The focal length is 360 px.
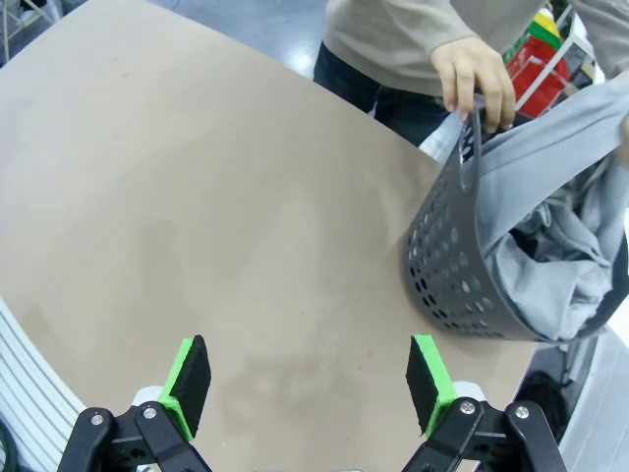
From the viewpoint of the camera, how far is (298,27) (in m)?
1.818

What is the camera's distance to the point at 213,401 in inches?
14.96

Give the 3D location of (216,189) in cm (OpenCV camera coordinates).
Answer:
(-13.4, -7.8, 47.0)

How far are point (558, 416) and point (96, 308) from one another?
1.857m

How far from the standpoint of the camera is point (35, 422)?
0.327 metres

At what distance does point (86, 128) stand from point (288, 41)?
1.611m

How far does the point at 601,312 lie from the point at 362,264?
1.000 feet

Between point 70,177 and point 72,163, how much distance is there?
0.083 ft

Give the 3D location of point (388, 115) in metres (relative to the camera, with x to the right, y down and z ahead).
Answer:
(0.168, -0.297, 0.762)

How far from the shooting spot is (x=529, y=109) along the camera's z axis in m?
1.796

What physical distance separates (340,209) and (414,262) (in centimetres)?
13.0

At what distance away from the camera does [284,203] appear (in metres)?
0.475

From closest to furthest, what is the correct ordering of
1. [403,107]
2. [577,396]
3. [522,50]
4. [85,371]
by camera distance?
[85,371], [403,107], [577,396], [522,50]

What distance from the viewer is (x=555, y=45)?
1.596 m

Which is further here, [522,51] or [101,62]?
[522,51]

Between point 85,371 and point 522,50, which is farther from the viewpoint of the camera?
point 522,50

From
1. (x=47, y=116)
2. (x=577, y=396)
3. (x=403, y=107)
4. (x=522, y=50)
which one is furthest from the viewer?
(x=522, y=50)

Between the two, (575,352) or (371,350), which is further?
(575,352)

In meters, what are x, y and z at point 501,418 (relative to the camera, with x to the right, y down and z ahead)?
(0.054, 0.049, 0.084)

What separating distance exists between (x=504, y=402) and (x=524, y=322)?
8.59 inches

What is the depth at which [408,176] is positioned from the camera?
0.517 m

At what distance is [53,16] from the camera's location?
3.478 ft

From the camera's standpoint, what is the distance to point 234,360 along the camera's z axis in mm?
400
